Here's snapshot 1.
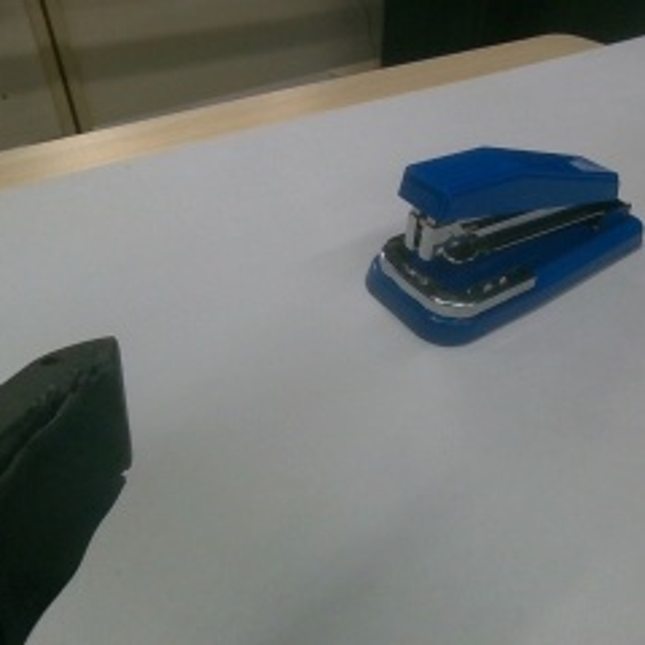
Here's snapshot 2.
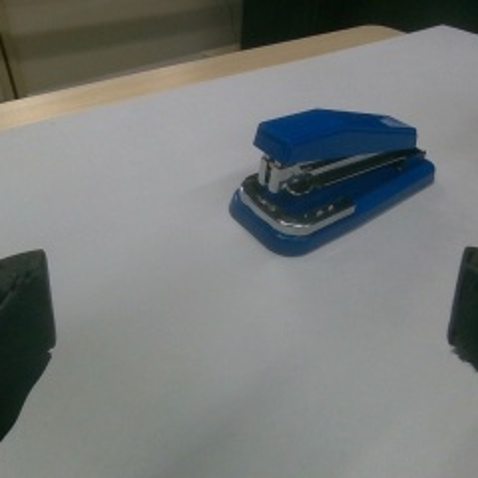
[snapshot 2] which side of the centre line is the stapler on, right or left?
Right.

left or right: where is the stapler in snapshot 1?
Right.

